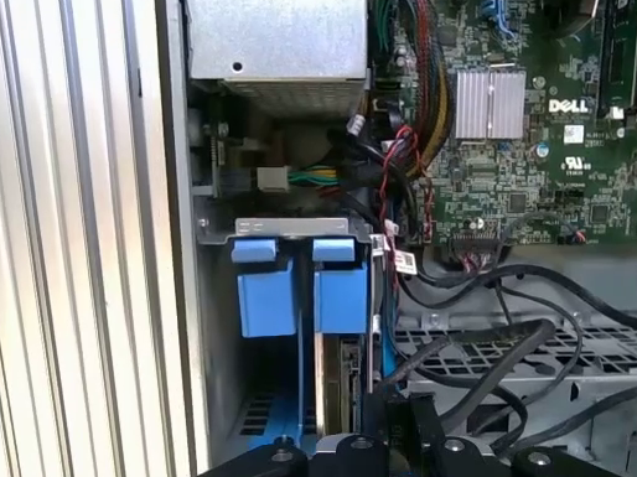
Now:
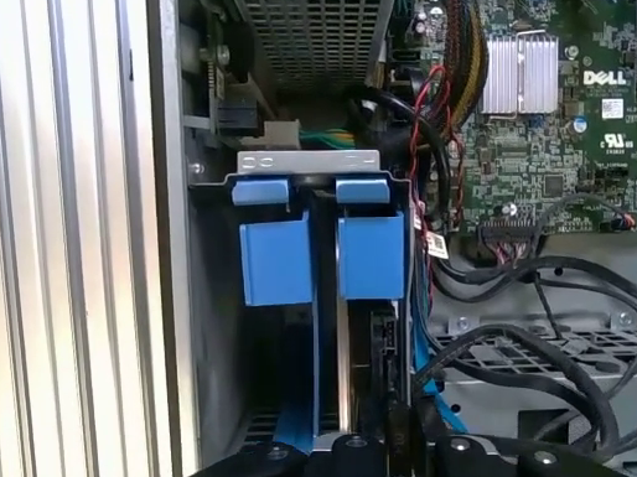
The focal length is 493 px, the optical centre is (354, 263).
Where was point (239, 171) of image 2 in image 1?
[237, 233]
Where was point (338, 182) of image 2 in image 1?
[315, 242]
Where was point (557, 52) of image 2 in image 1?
[524, 84]
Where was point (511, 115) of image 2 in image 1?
[481, 140]
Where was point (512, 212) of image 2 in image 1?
[479, 226]
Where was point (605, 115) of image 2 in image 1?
[567, 140]
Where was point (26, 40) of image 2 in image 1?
[45, 63]
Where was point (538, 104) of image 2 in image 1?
[505, 131]
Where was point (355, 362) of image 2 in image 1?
[328, 377]
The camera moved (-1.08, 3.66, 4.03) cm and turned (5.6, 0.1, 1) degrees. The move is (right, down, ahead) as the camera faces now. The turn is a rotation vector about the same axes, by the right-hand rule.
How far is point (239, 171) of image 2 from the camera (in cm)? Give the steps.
Same point in image 1: (237, 233)
Lens distortion: small
With the camera's turn undone = (237, 233) rotated by (-5.6, -0.1, -1) degrees = (236, 283)
Disparity in y = 283 − 171 = 112 px
Pixels from centre = 283 − 263 = 20 px
Depth = (focal length × move down − pixels from centre × move ahead) ÷ disparity = (493 × 3.66 − 20 × 4.03) ÷ 112 = (1804.38 − 80.6) ÷ 112 = 1723.78 ÷ 112 = 15.4 cm
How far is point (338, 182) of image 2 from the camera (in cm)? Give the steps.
Same point in image 1: (315, 242)
Lens distortion: small
With the camera's turn undone = (315, 242) rotated by (-5.6, -0.1, -1) degrees = (314, 291)
Disparity in y = 291 − 182 = 109 px
Pixels from centre = 291 − 263 = 28 px
Depth = (focal length × move down − pixels from centre × move ahead) ÷ disparity = (493 × 3.66 − 28 × 4.03) ÷ 109 = (1804.38 − 112.84) ÷ 109 = 1691.54 ÷ 109 = 15.5 cm
